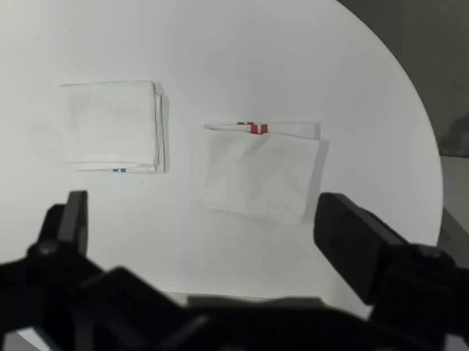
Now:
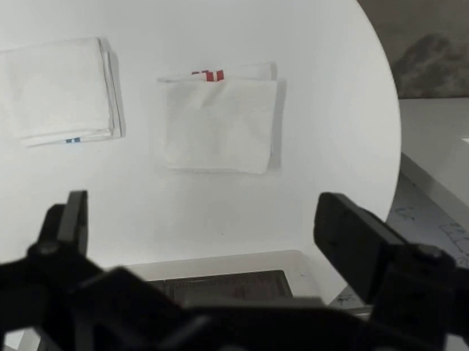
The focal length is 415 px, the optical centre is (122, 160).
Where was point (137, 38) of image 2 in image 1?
[189, 86]
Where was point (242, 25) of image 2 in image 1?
[290, 85]
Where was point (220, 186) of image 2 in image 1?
[254, 231]
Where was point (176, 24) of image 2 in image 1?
[228, 77]
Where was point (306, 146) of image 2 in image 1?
hidden
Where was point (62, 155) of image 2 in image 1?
[108, 182]
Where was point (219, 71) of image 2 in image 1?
[263, 125]
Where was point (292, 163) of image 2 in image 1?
hidden
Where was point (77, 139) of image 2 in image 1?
[123, 169]
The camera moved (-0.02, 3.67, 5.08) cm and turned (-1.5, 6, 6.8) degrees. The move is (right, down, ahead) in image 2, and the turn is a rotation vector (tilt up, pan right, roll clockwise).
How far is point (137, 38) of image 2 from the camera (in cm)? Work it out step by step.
Same point in image 1: (189, 86)
Lens distortion: small
With the camera's turn undone = (189, 86) rotated by (1.5, -6, -6.8) degrees = (136, 71)
Parallax in y = 71 - 38 = 33 px
Pixels from centre = 71 - 160 = -89 px
Depth = (focal length * move down - pixels from centre * move ahead) / parallax = (415 * 3.67 - (-89) * 5.08) / 33 = (1523.05 - (-452.12)) / 33 = 1975.17 / 33 = 59.9 cm
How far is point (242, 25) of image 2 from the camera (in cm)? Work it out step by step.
Same point in image 1: (290, 85)
Lens distortion: small
With the camera's turn undone = (290, 85) rotated by (1.5, -6, -6.8) degrees = (232, 60)
Parallax in y = 60 - 25 = 35 px
Pixels from centre = 60 - 160 = -100 px
Depth = (focal length * move down - pixels from centre * move ahead) / parallax = (415 * 3.67 - (-100) * 5.08) / 35 = (1523.05 - (-508)) / 35 = 2031.05 / 35 = 58.0 cm
